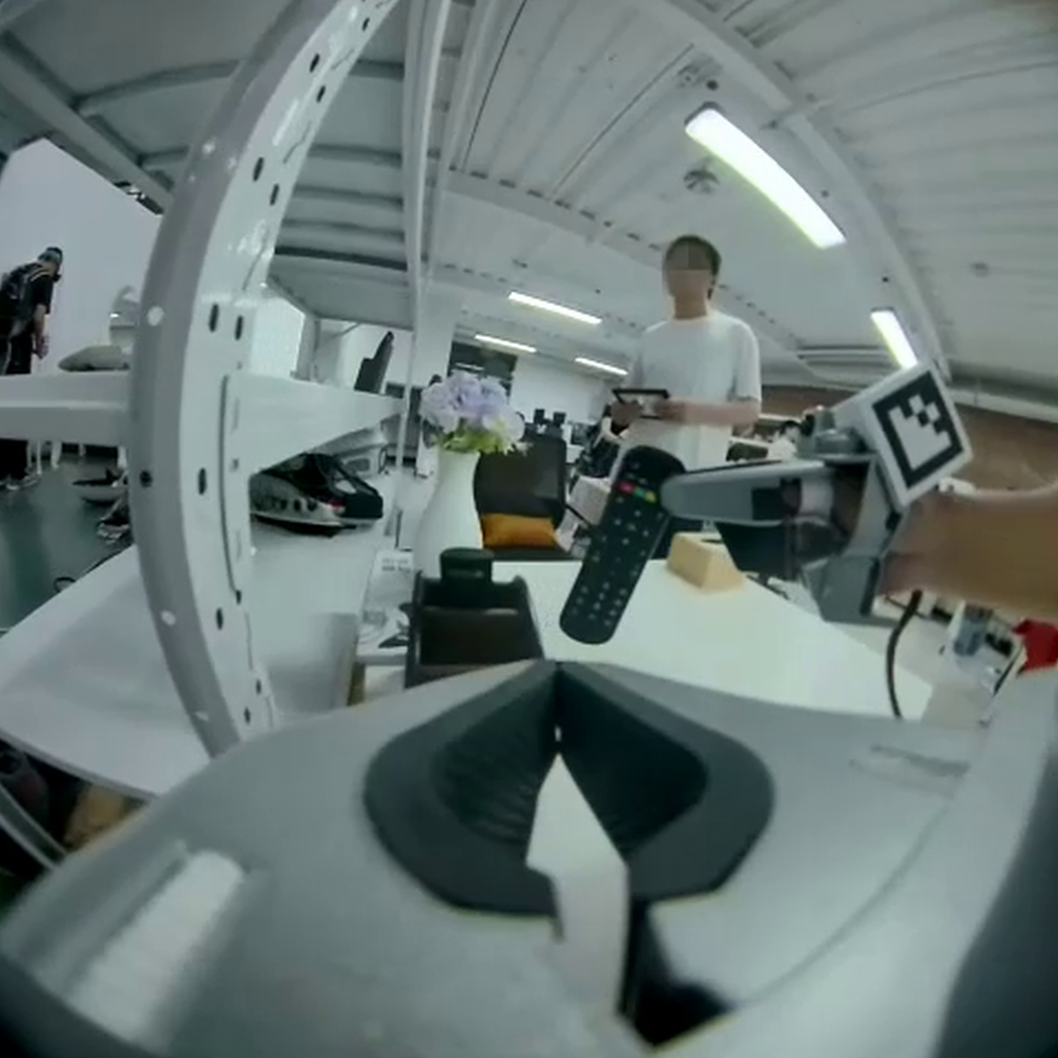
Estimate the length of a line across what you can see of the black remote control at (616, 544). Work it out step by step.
Actual span ≈ 4.4 cm
Opposite edges: (591, 534), (649, 557)
Apparent span = √((649 − 591)² + (557 − 534)²) = 62 px
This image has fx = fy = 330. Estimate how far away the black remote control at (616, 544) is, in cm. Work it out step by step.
Distance from the camera = focal length × actual span / apparent span = 330 × 4.4 / 62 = 23.4 cm
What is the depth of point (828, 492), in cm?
15.9
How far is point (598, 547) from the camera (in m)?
0.23
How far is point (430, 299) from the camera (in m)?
4.45
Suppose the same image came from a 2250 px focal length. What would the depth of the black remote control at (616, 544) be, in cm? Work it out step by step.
Distance from the camera = focal length × actual span / apparent span = 2250 × 4.4 / 62 = 159.7 cm
